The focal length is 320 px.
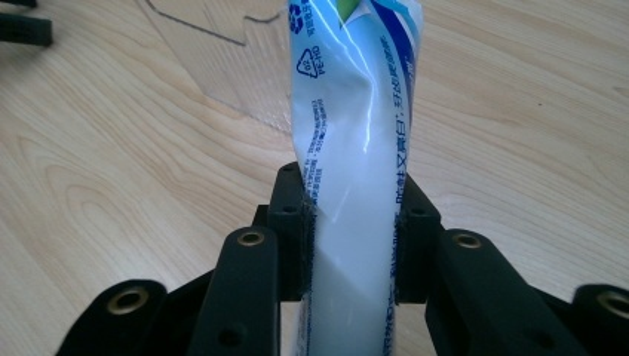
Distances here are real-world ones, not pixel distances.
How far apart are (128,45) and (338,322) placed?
324mm

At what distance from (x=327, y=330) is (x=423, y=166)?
0.162 m

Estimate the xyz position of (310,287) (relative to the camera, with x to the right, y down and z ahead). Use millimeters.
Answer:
(-1, 27, 80)

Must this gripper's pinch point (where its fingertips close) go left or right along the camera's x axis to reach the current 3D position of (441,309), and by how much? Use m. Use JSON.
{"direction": "right", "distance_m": 0.018}

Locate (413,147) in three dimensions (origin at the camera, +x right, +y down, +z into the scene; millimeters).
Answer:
(68, -21, 222)

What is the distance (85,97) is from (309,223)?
29.0 centimetres

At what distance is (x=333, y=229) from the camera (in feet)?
0.252

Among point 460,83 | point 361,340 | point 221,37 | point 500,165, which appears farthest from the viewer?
point 460,83

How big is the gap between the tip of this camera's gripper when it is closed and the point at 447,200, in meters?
0.120

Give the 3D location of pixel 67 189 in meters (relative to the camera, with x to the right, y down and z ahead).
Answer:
(-0.186, 0.009, 0.241)

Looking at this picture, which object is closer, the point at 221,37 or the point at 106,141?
the point at 221,37

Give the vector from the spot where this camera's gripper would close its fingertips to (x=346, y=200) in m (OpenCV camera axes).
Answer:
(-0.001, -0.001, -0.037)

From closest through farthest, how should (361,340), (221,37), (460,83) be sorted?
1. (361,340)
2. (221,37)
3. (460,83)

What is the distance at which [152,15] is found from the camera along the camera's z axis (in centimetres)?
17.9

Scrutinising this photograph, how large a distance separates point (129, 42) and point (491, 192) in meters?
0.329

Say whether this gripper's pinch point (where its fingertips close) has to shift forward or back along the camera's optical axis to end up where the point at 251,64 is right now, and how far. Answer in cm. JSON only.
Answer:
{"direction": "forward", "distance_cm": 6.3}

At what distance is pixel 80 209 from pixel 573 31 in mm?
394

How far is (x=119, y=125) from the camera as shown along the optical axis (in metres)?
0.260

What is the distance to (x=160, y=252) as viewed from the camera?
21.3 centimetres

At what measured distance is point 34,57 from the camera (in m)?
0.305

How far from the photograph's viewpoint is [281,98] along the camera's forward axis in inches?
7.78

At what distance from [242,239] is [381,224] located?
3.2 centimetres

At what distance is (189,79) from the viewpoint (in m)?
0.271

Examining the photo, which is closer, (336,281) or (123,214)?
(336,281)

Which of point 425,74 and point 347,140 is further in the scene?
point 425,74

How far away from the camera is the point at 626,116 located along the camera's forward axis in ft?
0.703

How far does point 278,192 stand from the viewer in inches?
3.39
